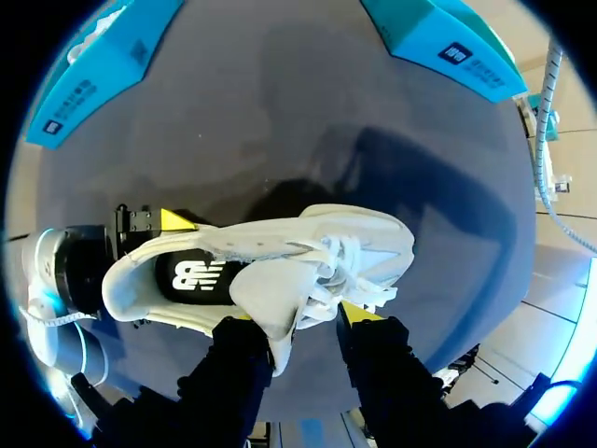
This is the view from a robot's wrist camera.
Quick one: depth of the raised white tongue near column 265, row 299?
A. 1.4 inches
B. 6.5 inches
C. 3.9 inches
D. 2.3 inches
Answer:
C. 3.9 inches
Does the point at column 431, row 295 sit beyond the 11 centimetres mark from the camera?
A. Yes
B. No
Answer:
A. Yes
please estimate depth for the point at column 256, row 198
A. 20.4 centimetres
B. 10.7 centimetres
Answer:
A. 20.4 centimetres
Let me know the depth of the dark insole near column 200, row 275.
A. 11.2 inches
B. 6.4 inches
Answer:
B. 6.4 inches
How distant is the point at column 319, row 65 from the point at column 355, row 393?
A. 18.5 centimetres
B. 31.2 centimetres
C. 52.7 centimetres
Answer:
C. 52.7 centimetres
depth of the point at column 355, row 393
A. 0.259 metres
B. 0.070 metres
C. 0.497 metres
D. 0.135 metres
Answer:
A. 0.259 metres
